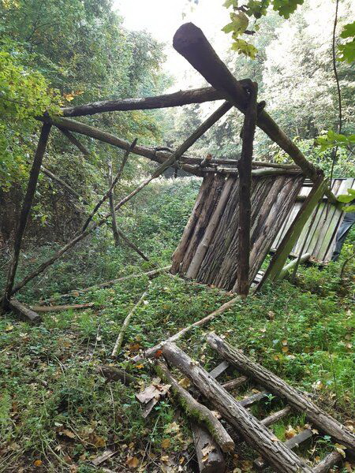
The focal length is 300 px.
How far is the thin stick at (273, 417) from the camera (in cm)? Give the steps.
Edge pixels: (262, 424), (290, 407)
Physical size ≈ 30.7 cm
Apparent size = √((290 − 262)² + (424 − 407)²) = 33 px
Depth = focal length × physical size ÷ apparent size = 300 × 30.7 ÷ 33 = 279.1 cm
